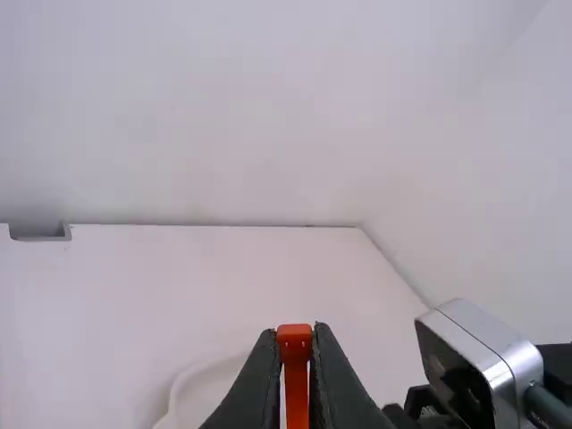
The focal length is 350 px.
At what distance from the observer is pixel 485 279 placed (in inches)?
32.62

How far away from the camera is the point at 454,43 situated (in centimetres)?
69.7

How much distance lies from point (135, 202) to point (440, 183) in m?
0.732

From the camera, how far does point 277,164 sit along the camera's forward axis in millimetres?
663

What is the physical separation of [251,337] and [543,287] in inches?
25.66

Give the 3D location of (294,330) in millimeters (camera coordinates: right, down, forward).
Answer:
(0, 29, 88)

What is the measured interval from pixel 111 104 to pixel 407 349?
684mm

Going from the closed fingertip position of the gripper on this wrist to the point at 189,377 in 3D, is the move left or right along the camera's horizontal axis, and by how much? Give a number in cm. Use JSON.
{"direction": "left", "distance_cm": 11.5}

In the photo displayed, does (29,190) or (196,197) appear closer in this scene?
(29,190)

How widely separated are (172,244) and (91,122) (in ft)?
0.719

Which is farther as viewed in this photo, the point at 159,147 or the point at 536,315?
the point at 536,315

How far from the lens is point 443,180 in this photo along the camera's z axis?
902 millimetres

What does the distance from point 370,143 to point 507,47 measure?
1.348 ft

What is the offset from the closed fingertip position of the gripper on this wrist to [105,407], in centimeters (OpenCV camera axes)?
(-18.9, 15.6, 25.0)

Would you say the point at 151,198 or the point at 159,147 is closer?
the point at 159,147

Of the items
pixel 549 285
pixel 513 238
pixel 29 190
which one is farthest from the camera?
pixel 513 238

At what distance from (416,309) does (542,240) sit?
0.320m

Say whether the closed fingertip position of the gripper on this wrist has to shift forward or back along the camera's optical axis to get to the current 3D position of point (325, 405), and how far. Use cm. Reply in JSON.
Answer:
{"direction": "back", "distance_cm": 3.5}

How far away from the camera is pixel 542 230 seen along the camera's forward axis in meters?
0.759

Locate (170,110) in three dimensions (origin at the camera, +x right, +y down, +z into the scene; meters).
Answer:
(-0.165, -0.144, 0.465)

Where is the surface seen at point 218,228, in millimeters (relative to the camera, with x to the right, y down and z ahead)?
(-143, 20, 665)

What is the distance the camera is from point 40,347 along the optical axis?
0.353 metres

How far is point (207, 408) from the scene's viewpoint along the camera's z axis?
0.400m

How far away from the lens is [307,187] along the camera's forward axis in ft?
2.531

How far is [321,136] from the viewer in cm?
67.3

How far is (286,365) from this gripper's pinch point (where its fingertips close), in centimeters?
0.7

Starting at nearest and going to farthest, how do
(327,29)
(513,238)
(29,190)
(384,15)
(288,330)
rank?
1. (288,330)
2. (29,190)
3. (327,29)
4. (384,15)
5. (513,238)
